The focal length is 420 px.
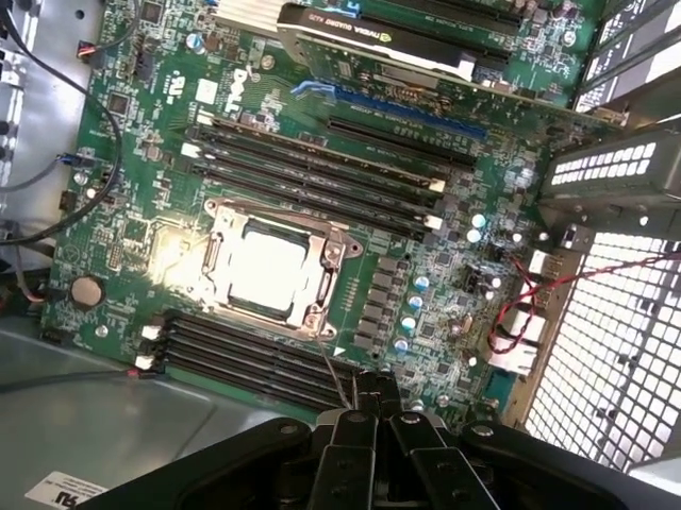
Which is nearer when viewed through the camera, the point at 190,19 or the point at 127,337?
the point at 190,19

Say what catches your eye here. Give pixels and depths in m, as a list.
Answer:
- motherboard (138, 228): 0.268 m
- cpu (264, 266): 0.256 m

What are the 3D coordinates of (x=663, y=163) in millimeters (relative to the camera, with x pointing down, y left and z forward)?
(-34, -113, 145)

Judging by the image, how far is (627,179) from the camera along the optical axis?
16.3cm

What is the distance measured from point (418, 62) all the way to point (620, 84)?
9.9 cm

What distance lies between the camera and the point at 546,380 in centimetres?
21.8

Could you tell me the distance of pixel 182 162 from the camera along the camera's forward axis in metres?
0.260

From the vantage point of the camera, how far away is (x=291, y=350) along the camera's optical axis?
0.265 meters

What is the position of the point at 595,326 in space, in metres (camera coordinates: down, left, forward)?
(0.031, -0.116, 0.189)

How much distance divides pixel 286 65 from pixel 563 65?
16.1 centimetres

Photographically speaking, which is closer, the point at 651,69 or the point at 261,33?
the point at 651,69

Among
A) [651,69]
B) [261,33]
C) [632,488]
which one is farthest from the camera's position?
[261,33]

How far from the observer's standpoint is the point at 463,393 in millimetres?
265

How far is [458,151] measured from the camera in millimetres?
247

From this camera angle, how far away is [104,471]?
0.188 m

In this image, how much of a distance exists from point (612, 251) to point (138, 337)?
0.280 metres

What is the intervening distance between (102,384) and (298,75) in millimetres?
221

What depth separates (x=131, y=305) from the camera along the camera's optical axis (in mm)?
275
